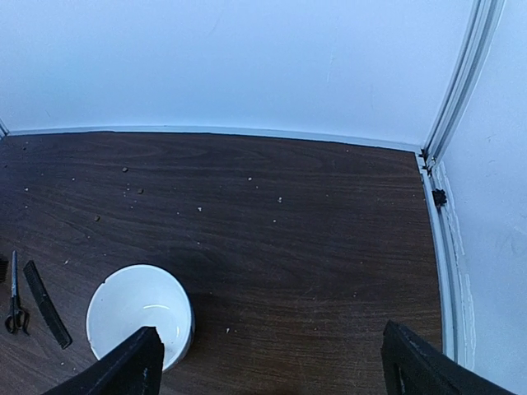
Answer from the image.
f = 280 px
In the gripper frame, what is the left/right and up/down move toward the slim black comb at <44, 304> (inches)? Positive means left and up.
(12.6, -6.8)
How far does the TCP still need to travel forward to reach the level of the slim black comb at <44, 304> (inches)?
5.5
